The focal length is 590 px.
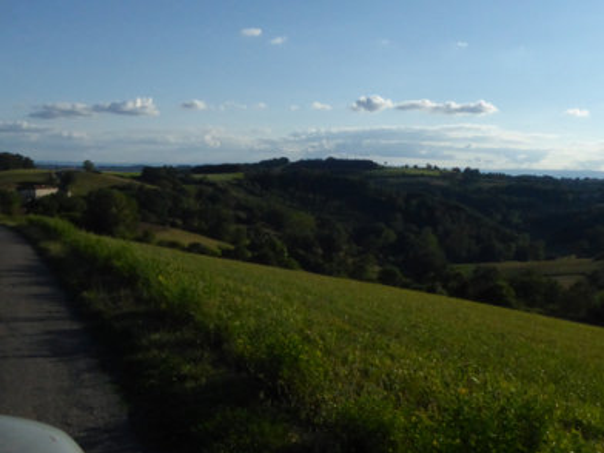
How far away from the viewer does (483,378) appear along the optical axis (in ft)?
24.4

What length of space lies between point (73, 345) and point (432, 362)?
519 cm

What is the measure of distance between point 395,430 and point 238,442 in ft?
4.17

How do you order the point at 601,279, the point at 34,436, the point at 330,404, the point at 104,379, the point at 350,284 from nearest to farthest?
the point at 34,436 < the point at 330,404 < the point at 104,379 < the point at 350,284 < the point at 601,279

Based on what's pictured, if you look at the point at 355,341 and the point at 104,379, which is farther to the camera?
the point at 355,341

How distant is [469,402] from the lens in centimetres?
461

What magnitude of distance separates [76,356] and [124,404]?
84.1 inches

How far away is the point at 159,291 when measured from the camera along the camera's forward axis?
33.8ft

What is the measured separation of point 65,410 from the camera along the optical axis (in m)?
5.91

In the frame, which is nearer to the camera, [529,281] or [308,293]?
[308,293]

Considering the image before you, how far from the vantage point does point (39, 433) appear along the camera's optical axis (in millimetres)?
2535

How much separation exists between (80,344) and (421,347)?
6.87 metres

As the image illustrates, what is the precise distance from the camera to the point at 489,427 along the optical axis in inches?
155

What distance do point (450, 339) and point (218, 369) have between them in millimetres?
9239

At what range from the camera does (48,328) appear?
955cm

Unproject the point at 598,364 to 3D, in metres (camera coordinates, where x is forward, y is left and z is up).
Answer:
(14.98, -7.54, -3.50)

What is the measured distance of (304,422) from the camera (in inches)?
211

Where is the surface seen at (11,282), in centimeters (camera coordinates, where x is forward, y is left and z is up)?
(1444, 695, -135)

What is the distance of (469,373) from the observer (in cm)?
802

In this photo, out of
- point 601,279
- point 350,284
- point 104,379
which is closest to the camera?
point 104,379

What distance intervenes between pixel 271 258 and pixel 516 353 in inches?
2089

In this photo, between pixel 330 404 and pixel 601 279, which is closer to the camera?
pixel 330 404

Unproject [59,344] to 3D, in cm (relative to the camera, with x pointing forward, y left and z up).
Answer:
(854, 343, -167)
